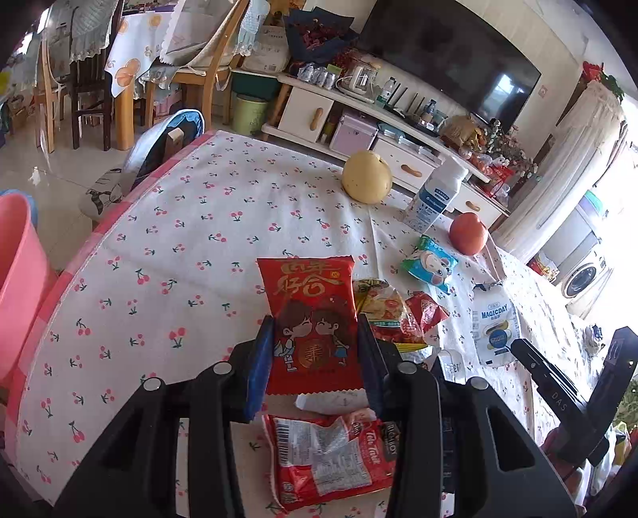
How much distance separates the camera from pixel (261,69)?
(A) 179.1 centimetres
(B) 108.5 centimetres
(B)
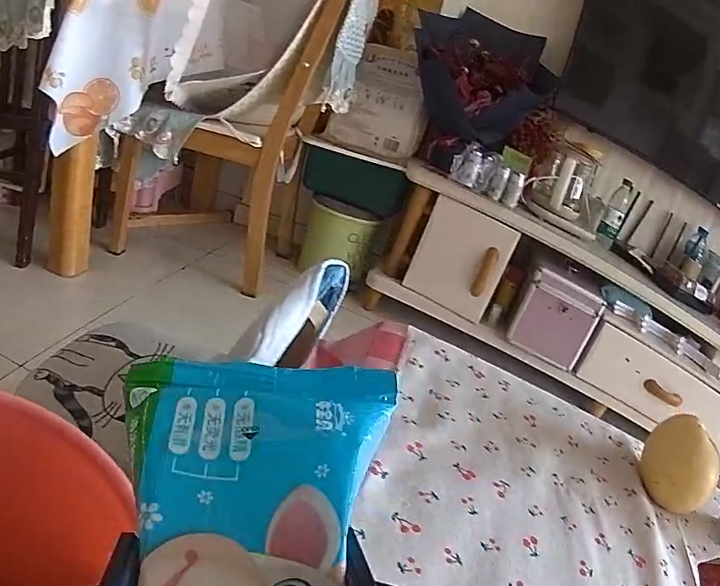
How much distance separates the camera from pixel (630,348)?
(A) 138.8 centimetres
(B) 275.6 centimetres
(A)
